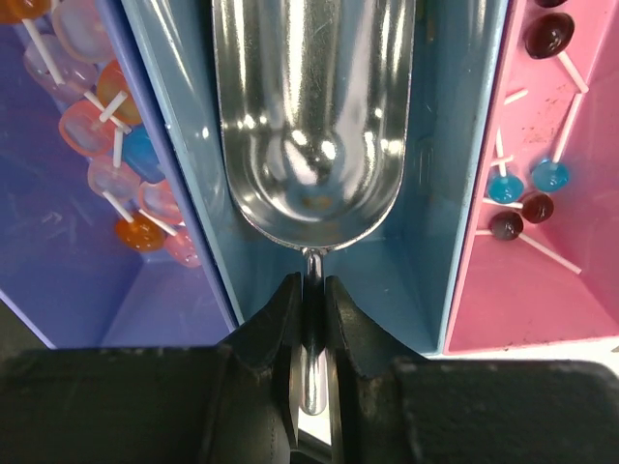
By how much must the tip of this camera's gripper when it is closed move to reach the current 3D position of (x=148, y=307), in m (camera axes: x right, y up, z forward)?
(-0.079, -0.015, 0.030)

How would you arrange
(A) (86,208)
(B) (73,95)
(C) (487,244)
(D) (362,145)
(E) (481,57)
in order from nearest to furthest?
(E) (481,57) → (D) (362,145) → (B) (73,95) → (A) (86,208) → (C) (487,244)

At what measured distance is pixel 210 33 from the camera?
109mm

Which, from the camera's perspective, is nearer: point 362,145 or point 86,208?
point 362,145

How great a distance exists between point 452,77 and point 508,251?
0.367 ft

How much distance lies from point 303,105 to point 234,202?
3.9cm

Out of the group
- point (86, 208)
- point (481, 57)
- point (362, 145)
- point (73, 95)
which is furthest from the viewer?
point (86, 208)

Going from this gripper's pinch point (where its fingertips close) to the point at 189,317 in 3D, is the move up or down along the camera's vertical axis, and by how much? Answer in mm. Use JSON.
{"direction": "down", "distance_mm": 19}

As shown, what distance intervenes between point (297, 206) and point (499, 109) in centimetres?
6.3

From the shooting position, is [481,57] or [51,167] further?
[51,167]

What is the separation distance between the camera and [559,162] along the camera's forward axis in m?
0.167

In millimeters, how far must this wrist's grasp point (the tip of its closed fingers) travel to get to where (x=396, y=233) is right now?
61

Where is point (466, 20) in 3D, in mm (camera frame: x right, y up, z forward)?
(36, 52, 90)

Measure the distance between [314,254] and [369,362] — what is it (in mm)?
60

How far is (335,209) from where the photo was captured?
12.3 centimetres

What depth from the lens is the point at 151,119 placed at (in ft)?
0.274

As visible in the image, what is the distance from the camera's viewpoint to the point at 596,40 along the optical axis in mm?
138

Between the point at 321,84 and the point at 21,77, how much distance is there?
0.107 m

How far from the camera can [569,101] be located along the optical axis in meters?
0.153

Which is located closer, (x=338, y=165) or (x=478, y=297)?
(x=338, y=165)

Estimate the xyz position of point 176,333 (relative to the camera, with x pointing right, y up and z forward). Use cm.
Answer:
(-6.2, -4.2, 16.8)

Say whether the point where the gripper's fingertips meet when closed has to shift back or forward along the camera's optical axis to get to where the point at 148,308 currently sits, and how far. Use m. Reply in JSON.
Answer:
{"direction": "forward", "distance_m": 0.030}

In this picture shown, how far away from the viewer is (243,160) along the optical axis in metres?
0.119

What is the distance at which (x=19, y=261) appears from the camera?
0.130m

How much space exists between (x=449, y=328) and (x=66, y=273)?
0.486 feet

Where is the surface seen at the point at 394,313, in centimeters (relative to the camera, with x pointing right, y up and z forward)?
(3.2, -3.2, 16.1)

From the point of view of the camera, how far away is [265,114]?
113mm
